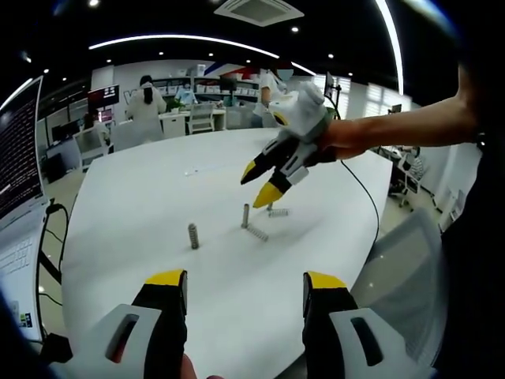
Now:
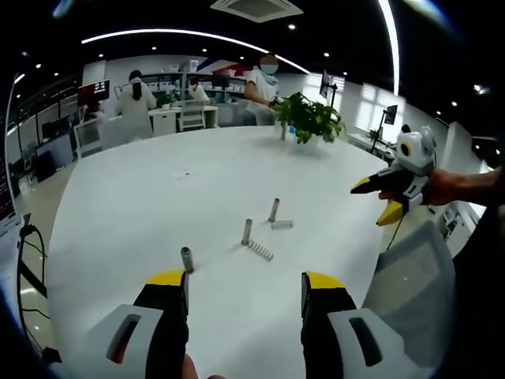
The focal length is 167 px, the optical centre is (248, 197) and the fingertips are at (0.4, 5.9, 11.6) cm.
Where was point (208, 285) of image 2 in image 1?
[210, 262]
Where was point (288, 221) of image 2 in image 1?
[284, 209]
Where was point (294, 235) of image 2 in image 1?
[290, 222]
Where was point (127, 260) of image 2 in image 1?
[139, 241]
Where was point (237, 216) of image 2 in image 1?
[238, 205]
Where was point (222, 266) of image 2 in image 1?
[223, 244]
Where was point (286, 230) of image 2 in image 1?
[283, 217]
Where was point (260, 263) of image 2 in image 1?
[258, 244]
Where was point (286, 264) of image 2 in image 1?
[281, 245]
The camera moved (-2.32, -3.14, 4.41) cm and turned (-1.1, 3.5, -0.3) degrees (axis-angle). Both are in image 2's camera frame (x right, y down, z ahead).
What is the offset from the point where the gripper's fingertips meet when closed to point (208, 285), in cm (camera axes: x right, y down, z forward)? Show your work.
In image 1: (210, 262)
Lens distortion: too large to triangulate
Depth by eye ≈ 23.1 cm
Right of the camera ≈ -6.2 cm
Down from the camera ≈ 13.8 cm
From the fingertips = (right, down, depth) - fingertips = (-6.2, 13.8, 23.1) - (0.4, 5.9, 11.6) = (-6.6, 7.9, 11.5) cm
Is that point where the fingertips would close? no
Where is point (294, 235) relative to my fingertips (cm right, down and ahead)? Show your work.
In image 1: (290, 222)
Lens distortion: too large to triangulate
Depth by eye ≈ 34.7 cm
Right of the camera ≈ 10.1 cm
Down from the camera ≈ 8.4 cm
From the fingertips = (right, down, depth) - fingertips = (10.1, 8.4, 34.7) - (0.4, 5.9, 11.6) = (9.7, 2.5, 23.1) cm
Is that point where the fingertips would close? no
